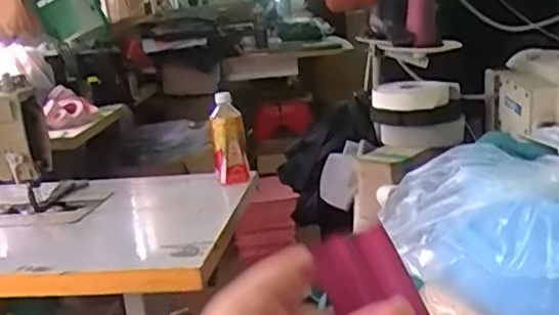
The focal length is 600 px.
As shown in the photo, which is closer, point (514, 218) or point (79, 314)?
point (514, 218)

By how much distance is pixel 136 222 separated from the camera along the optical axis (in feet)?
4.05

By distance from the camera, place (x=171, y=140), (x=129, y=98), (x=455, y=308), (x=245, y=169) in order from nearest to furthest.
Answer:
(x=455, y=308) → (x=245, y=169) → (x=171, y=140) → (x=129, y=98)

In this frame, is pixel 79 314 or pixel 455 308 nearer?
pixel 455 308

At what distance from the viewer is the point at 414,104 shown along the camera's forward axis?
949 mm

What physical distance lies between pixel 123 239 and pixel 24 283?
0.33 m

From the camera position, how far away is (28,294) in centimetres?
84.2

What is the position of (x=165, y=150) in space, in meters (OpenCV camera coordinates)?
(-0.425, -0.025, 2.236)

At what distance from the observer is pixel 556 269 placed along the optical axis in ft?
1.25

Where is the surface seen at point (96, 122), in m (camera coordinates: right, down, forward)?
(-0.592, -0.114, 1.945)

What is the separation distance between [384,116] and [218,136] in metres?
0.37

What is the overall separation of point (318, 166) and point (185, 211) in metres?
0.32

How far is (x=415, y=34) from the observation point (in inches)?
35.57

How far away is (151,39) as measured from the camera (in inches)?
110.12

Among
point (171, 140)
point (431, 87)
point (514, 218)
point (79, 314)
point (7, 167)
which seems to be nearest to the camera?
point (514, 218)

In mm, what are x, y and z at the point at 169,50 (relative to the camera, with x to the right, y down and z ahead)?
(-501, -487, 2730)

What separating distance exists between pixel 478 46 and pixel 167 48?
186.0 centimetres

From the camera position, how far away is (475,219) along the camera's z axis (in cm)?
44.3

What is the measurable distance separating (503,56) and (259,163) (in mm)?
1690

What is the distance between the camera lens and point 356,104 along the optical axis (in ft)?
3.93

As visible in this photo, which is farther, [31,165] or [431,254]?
[31,165]

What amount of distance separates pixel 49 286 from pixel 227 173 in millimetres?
440

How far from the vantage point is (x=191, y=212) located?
1.30m
